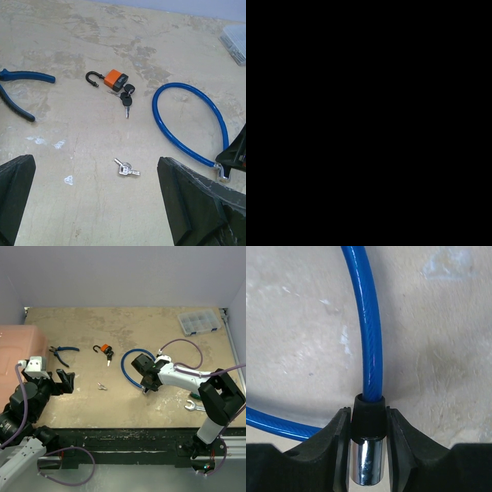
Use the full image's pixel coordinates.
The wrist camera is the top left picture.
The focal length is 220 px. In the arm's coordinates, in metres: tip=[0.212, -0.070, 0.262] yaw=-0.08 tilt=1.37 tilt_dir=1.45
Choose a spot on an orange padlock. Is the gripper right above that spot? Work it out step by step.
Orange padlock: at (116, 79)
Spot straight below the gripper: (67, 214)
Gap right in the image: about 0.080 m
Gap up in the image: about 0.283 m
Image right, in the arm's axes = (cos(yaw), sin(yaw)) = (cos(-0.08), sin(-0.08)) = (0.997, -0.080)
Image up, in the arm's axes = (-sin(yaw), cos(yaw)) = (0.080, 0.997)
Move = gap right * image right + gap up * image up = 0.080 * (0.997, -0.080) + 0.283 * (0.080, 0.997) = (0.102, 0.276) m
Target = tip + move = (0.212, -0.070) + (0.102, 0.276) = (0.314, 0.206) m
Distance to move = sqrt(0.102^2 + 0.276^2) = 0.294 m
Lined up (within 0.02 m)? 0.294 >= 0.02, so no
